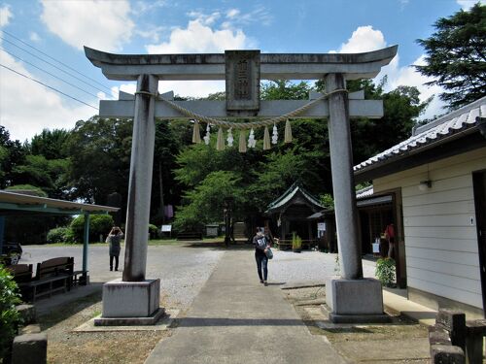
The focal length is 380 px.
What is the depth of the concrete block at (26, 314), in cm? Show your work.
Endpoints: (26, 304), (26, 324)
Real size ~ 24.2 cm
Size in pixels = 324 - 304 = 20 px
Distance from the camera = focal length * real size / size in pixels = 380 * 24.2 / 20 = 459.8 cm
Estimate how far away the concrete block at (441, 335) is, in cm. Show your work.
Endpoints: (428, 336), (449, 336)
Real size ~ 21.4 cm
Size in pixels = 449 - 428 = 21 px
Distance from the camera = focal length * real size / size in pixels = 380 * 21.4 / 21 = 387.2 cm
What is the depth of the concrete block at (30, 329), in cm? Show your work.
Endpoints: (19, 331), (41, 329)
Real size ~ 23.8 cm
Size in pixels = sqrt((41 - 19)**2 + (331 - 329)**2) = 22 px
Distance from the camera = focal length * real size / size in pixels = 380 * 23.8 / 22 = 411.1 cm
